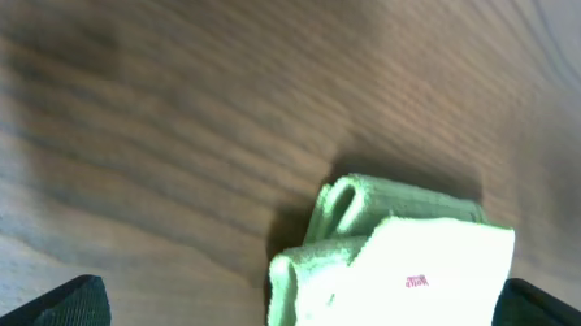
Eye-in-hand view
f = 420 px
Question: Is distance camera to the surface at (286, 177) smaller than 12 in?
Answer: yep

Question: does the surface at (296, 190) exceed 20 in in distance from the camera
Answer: nope

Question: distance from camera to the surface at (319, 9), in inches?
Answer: 7.6 in

